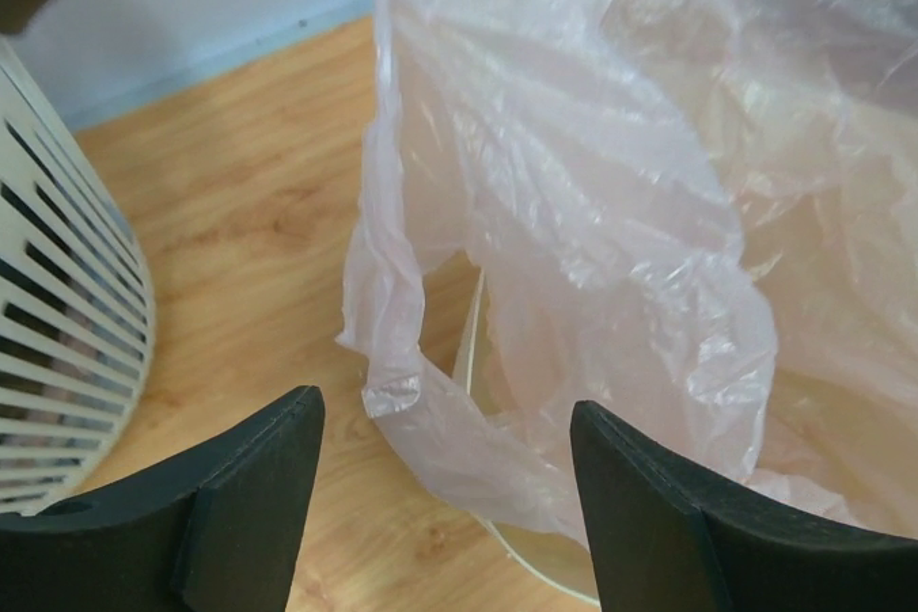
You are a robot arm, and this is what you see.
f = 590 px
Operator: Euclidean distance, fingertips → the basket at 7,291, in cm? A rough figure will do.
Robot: Approx. 19 cm
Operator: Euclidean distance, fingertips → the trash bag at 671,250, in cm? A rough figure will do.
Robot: Approx. 7 cm
